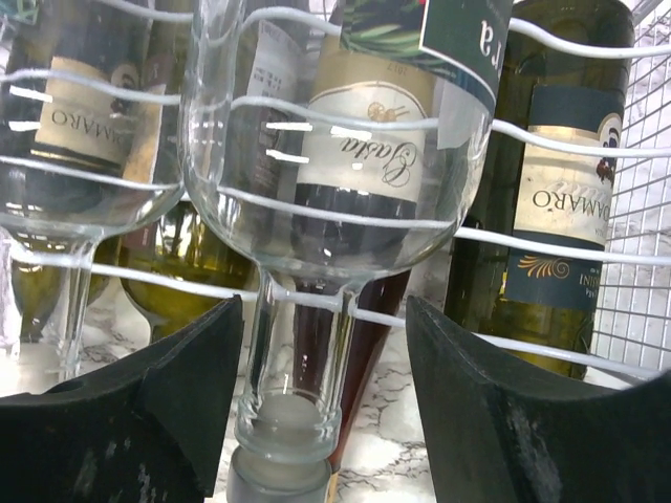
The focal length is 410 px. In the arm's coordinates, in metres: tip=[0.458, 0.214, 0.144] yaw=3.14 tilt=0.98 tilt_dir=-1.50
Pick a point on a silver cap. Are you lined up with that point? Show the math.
Silver cap: at (257, 479)
Going straight down, the gripper lands at: (322, 308)
Error right in the image ≈ -0.016 m
Error up in the image ≈ -0.049 m
Image right, in the arm's axes = (cos(yaw), sin(yaw)) = (cos(3.14), sin(3.14)) = (-1.000, 0.002)
Image up, in the arm's axes = (-sin(yaw), cos(yaw)) = (-0.002, -1.000)
Move = error right × image right + error up × image up = -0.016 × (-1.000, 0.002) + (-0.049) × (-0.002, -1.000) = (0.016, 0.049) m
Goal = tip + move = (0.458, 0.214) + (0.016, 0.049) = (0.474, 0.263) m
Length of the move = √(0.016² + 0.049²) = 0.052 m
Lined up (within 0.02 m)? 0.052 ≥ 0.02, so no
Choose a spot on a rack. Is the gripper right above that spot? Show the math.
Rack: at (632, 345)
Going straight down, the gripper lands at: (322, 308)
Error right in the image ≈ 0.176 m
Error up in the image ≈ -0.029 m
Image right, in the arm's axes = (cos(yaw), sin(yaw)) = (cos(3.14), sin(3.14)) = (-1.000, 0.002)
Image up, in the arm's axes = (-sin(yaw), cos(yaw)) = (-0.002, -1.000)
Move = error right × image right + error up × image up = 0.176 × (-1.000, 0.002) + (-0.029) × (-0.002, -1.000) = (-0.176, 0.029) m
Goal = tip + move = (0.458, 0.214) + (-0.176, 0.029) = (0.282, 0.243) m
Length of the move = √((-0.176)² + 0.029²) = 0.178 m
Lined up (within 0.02 m)? 0.178 ≥ 0.02, so no
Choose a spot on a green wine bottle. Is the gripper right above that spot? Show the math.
Green wine bottle: at (539, 194)
Going straight down, the gripper lands at: (322, 308)
Error right in the image ≈ 0.093 m
Error up in the image ≈ 0.049 m
Image right, in the arm's axes = (cos(yaw), sin(yaw)) = (cos(3.14), sin(3.14)) = (-1.000, 0.002)
Image up, in the arm's axes = (-sin(yaw), cos(yaw)) = (-0.002, -1.000)
Move = error right × image right + error up × image up = 0.093 × (-1.000, 0.002) + 0.049 × (-0.002, -1.000) = (-0.093, -0.049) m
Goal = tip + move = (0.458, 0.214) + (-0.093, -0.049) = (0.365, 0.165) m
Length of the move = √((-0.093)² + (-0.049)²) = 0.105 m
Lined up (within 0.02 m)? 0.105 ≥ 0.02, so no
